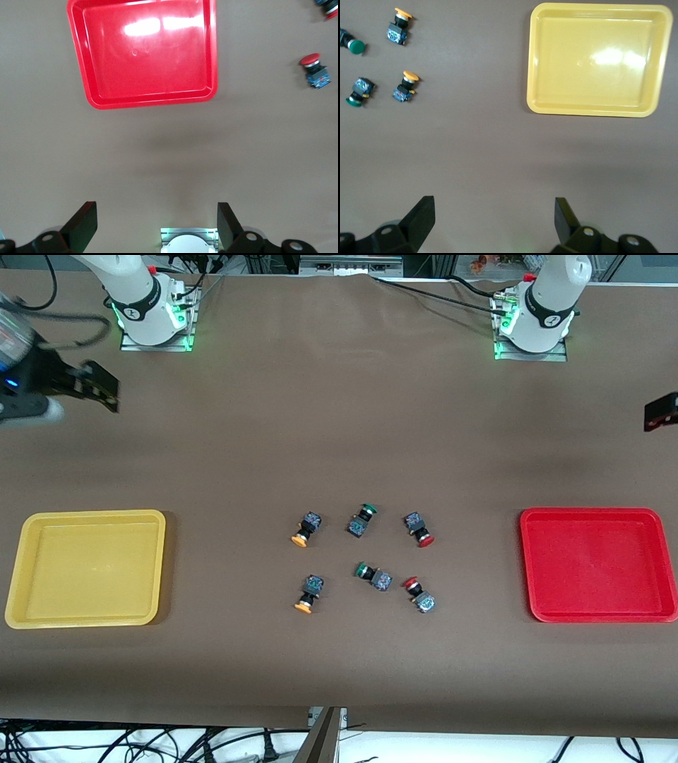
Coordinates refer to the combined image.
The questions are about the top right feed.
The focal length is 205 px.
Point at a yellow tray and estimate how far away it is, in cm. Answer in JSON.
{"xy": [594, 58], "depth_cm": 52.4}
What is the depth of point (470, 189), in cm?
61.4
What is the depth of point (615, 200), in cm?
59.9
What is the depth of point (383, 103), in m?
0.572
